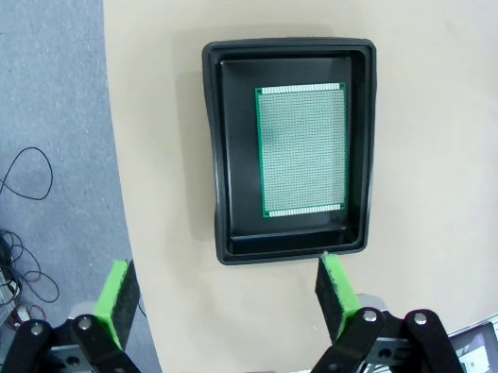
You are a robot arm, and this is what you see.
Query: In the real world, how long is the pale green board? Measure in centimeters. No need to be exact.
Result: 12 cm
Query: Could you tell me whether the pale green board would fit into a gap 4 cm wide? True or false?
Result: false
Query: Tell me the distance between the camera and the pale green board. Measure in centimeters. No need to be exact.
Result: 30 cm
